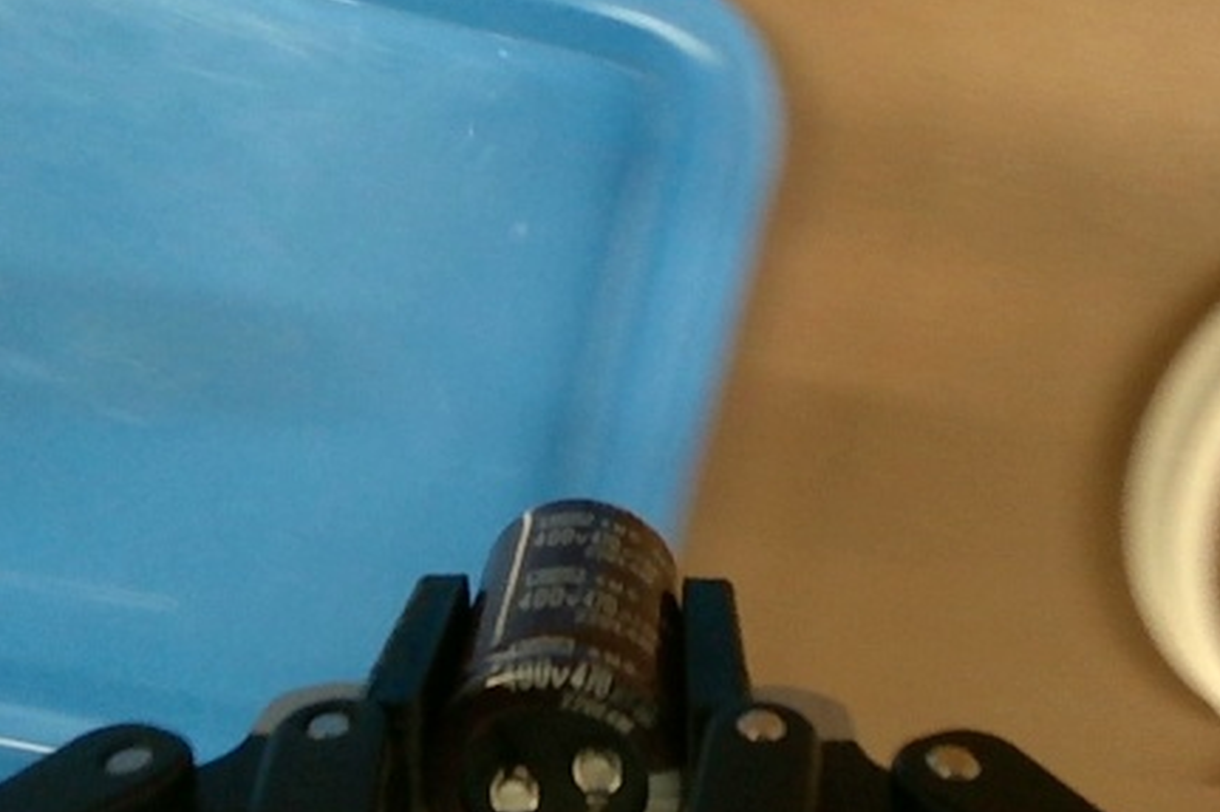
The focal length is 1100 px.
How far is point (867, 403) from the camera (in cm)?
29.0
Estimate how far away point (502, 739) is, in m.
0.12
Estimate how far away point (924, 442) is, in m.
0.29
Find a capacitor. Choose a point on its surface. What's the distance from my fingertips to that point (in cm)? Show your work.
Where the fingertips would meet: at (571, 681), depth ~ 16.4 cm
Capacitor: at (559, 694), depth ~ 12.0 cm
Forward = object depth - fingertip depth = 12.0 - 16.4 = -4.4 cm
Right of the fingertips ~ 0.1 cm
Down from the fingertips ~ -1.5 cm
Straight-line distance = sqrt(forward**2 + right**2 + down**2) = sqrt((-4.4)**2 + 0.1**2 + (-1.5)**2) = 4.6 cm
